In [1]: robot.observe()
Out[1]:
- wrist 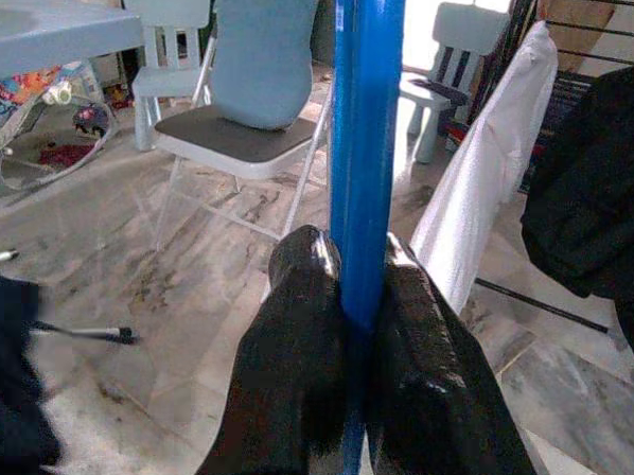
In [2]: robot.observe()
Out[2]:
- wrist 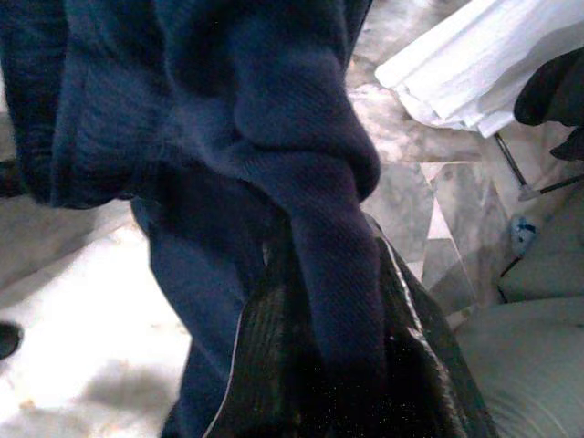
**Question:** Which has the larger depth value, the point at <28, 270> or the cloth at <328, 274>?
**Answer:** point at <28, 270>

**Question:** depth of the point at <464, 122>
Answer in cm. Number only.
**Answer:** 97.9

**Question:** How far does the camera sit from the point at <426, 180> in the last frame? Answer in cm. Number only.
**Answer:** 112.0

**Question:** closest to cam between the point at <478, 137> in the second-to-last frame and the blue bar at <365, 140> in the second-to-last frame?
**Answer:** blue bar at <365, 140> in the second-to-last frame

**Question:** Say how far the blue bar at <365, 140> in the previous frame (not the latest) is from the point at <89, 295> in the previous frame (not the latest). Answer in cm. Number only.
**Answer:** 120.6

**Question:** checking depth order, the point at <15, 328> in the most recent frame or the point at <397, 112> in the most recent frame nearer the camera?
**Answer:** point at <15, 328> in the most recent frame

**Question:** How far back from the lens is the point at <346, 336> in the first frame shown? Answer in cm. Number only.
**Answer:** 6.9

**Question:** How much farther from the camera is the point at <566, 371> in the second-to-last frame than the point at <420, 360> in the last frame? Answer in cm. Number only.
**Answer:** 101.1

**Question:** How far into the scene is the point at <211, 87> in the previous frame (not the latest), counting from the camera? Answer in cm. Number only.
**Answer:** 109.3

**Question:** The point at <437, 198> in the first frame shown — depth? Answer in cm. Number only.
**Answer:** 65.5

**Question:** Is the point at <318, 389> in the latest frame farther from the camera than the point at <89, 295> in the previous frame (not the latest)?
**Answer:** No

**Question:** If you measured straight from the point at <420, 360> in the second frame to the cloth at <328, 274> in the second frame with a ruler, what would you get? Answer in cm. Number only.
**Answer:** 1.9

